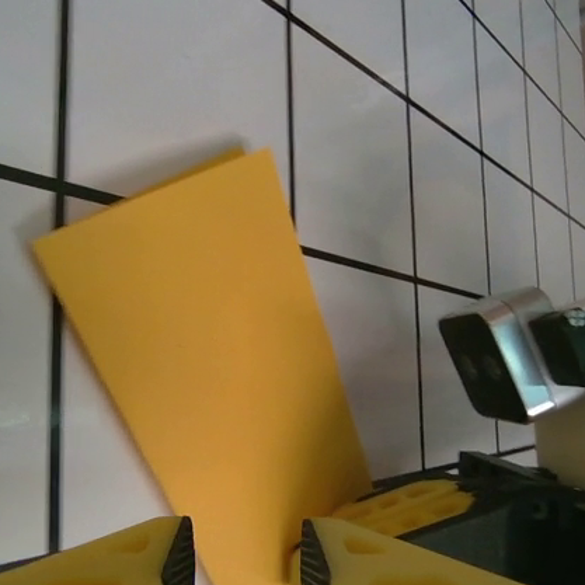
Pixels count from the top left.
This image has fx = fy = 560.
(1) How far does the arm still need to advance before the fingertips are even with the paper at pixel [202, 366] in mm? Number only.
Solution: 88
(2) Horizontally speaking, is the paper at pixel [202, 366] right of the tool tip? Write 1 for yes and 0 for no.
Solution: 0
